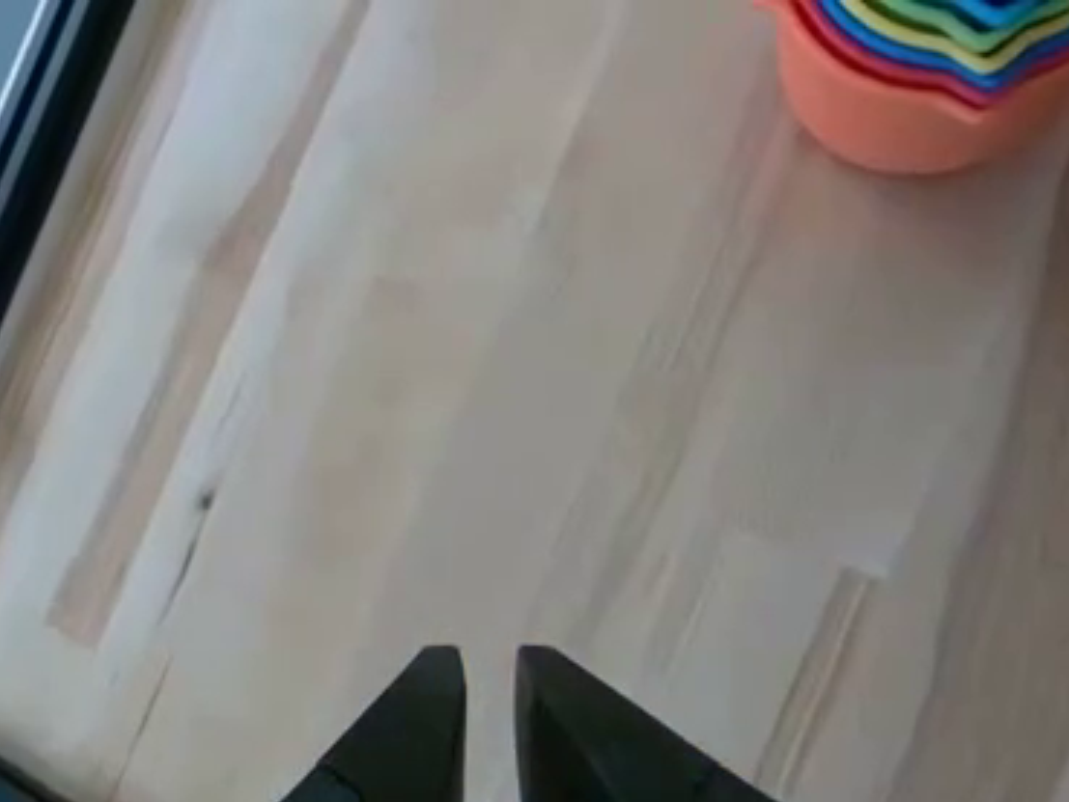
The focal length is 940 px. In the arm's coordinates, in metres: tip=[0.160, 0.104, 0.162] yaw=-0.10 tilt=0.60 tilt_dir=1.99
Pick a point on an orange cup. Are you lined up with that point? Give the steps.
Orange cup: pixel (899, 128)
Spot straight below the gripper: (646, 687)
Gap right in the picture ~ 0.073 m
Gap up in the picture ~ 0.139 m
Picture right, in the arm's axes = (cos(yaw), sin(yaw)) = (cos(-0.10), sin(-0.10)) = (0.995, -0.100)
Picture up, in the arm's axes = (-sin(yaw), cos(yaw)) = (0.100, 0.995)
Move = gap right * picture right + gap up * picture up = 0.073 * (0.995, -0.100) + 0.139 * (0.100, 0.995) = (0.087, 0.131) m
New position = tip + move = (0.160, 0.104) + (0.087, 0.131) = (0.247, 0.235) m
Length of the move = sqrt(0.087**2 + 0.131**2) = 0.157 m
Lined up (within 0.02 m)? 0.157 >= 0.02, so no
